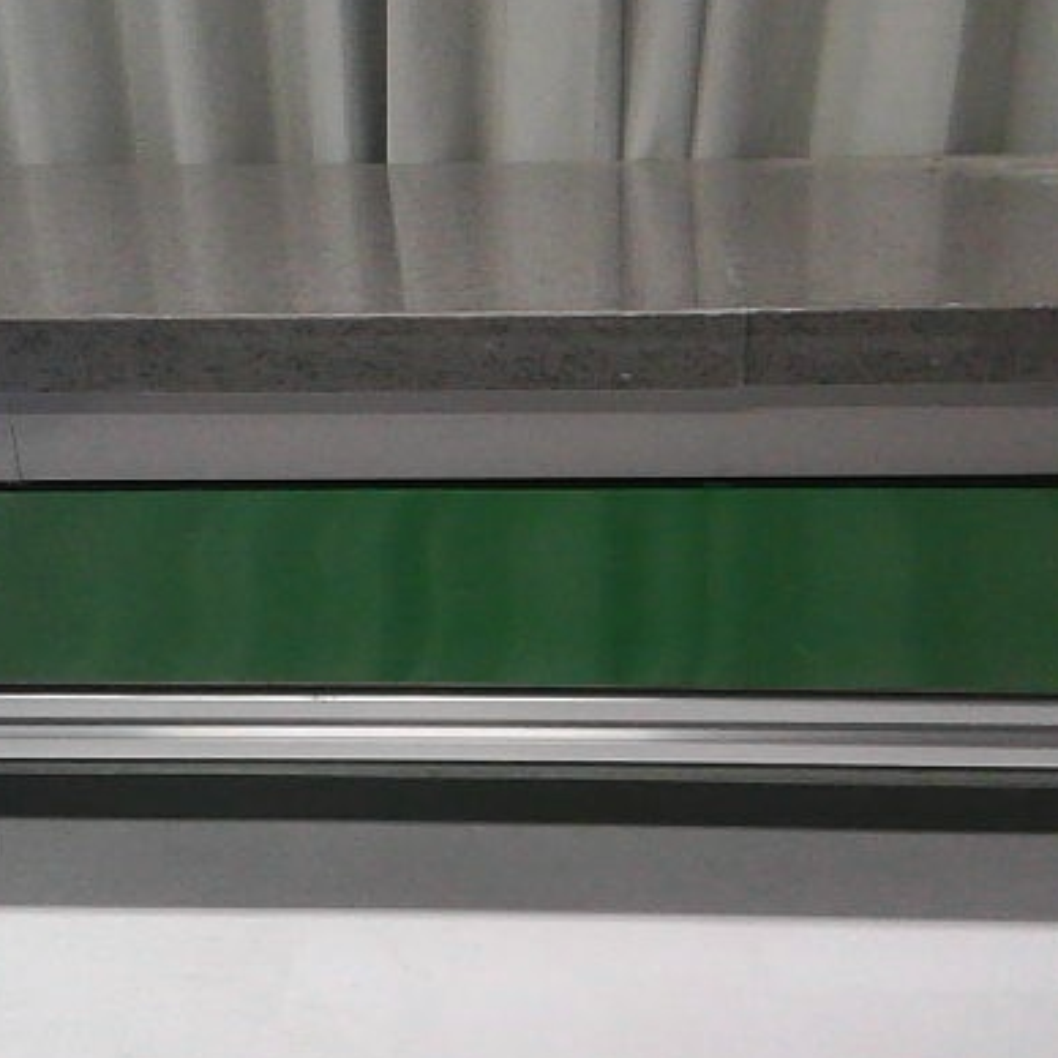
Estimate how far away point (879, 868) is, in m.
0.394
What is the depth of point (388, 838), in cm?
41.1
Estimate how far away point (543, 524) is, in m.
0.461
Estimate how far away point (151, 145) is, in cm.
132.5
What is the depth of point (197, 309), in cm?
65.4
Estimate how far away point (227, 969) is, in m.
0.358
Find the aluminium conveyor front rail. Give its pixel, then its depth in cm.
(102, 732), 36.9 cm
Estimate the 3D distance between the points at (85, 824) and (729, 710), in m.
0.207
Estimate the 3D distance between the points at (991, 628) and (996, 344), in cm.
30.6
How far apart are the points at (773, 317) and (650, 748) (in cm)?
33.9
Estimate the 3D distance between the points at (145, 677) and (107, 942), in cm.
7.4
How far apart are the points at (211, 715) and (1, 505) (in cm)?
17.1
